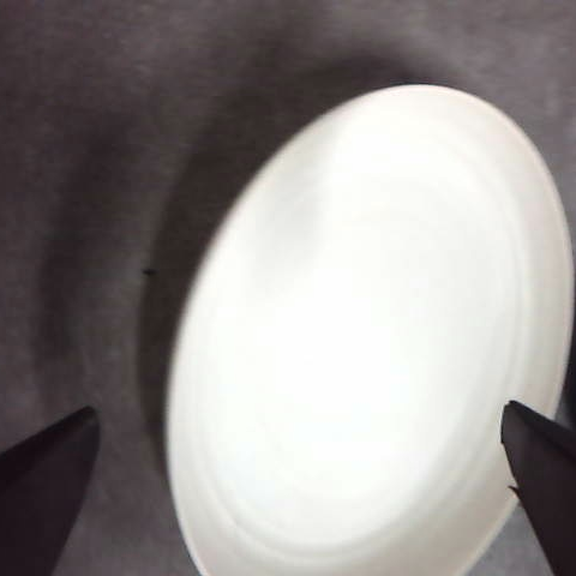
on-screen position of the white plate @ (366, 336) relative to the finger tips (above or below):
Above.
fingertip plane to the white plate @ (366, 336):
0.09 m.
